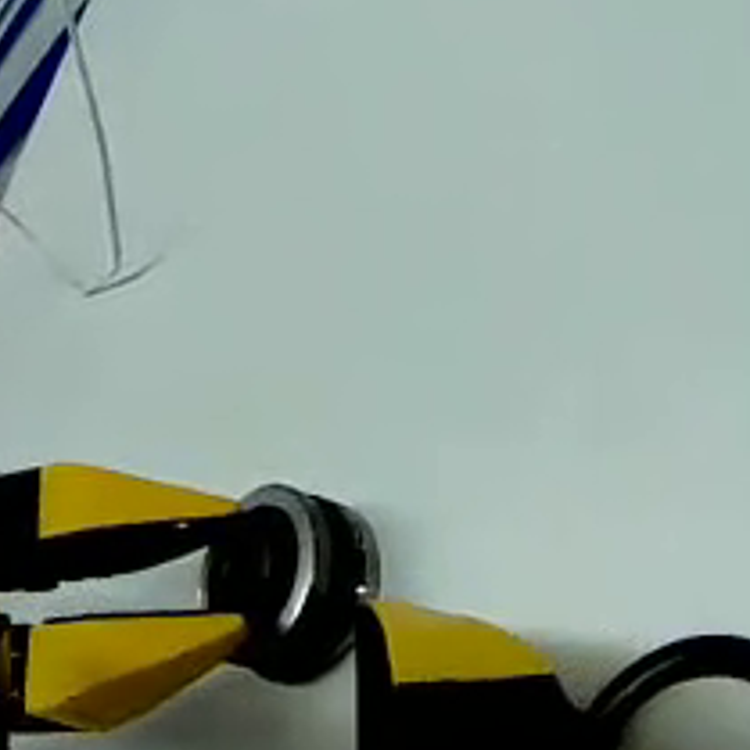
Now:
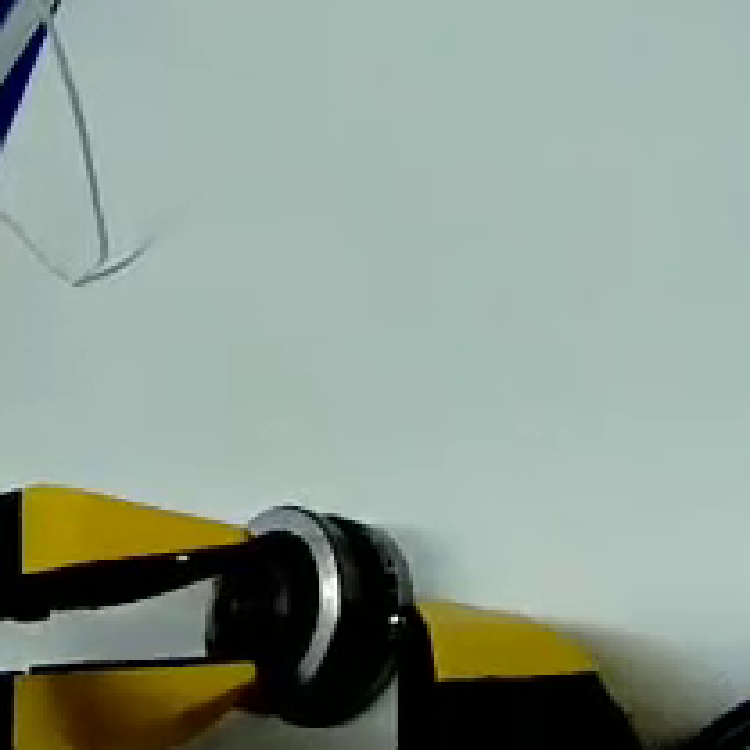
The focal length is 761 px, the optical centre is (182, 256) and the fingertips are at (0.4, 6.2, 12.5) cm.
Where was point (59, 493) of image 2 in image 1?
[75, 470]
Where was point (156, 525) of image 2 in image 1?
[160, 497]
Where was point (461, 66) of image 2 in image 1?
[454, 100]
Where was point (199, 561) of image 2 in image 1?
[196, 529]
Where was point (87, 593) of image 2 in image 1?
[94, 564]
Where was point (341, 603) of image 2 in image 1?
[317, 568]
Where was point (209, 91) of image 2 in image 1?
[227, 113]
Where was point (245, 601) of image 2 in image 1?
[234, 566]
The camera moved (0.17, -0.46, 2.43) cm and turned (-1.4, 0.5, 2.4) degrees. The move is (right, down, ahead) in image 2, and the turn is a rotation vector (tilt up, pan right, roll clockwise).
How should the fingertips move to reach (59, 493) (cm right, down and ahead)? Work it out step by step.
In image 1: (75, 470)
Lens distortion: too large to triangulate
Depth ≈ 15.1 cm
Right of the camera ≈ -2.6 cm
Down from the camera ≈ 4.9 cm
Offset = (right, down, depth) - fingertips = (-2.6, 4.9, 15.1) - (0.4, 6.2, 12.5) = (-3.0, -1.3, 2.6) cm
Between the fingers? no
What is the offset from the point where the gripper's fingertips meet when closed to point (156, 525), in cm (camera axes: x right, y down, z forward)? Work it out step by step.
In image 1: (160, 497)
Lens distortion: too large to triangulate
Depth ≈ 14.3 cm
Right of the camera ≈ -0.5 cm
Down from the camera ≈ 5.3 cm
Offset = (right, down, depth) - fingertips = (-0.5, 5.3, 14.3) - (0.4, 6.2, 12.5) = (-0.9, -0.9, 1.8) cm
Between the fingers? no
